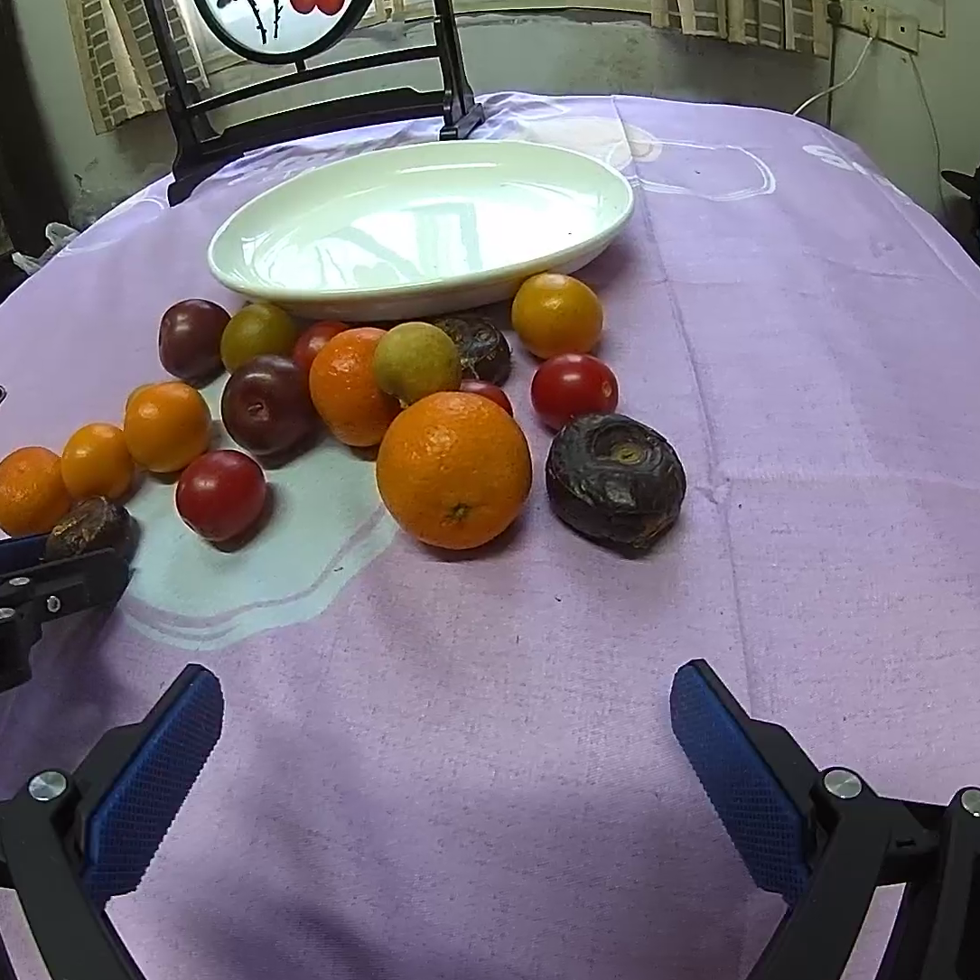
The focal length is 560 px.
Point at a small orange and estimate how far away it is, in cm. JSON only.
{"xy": [167, 419], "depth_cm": 19.9}
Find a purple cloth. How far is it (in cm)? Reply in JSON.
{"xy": [448, 838], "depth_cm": 11.8}
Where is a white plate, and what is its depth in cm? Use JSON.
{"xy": [434, 227], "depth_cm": 32.3}
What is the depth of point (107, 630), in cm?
17.0
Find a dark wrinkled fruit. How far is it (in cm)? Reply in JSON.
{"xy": [614, 476], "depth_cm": 15.6}
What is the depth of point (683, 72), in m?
0.787
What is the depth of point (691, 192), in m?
0.319
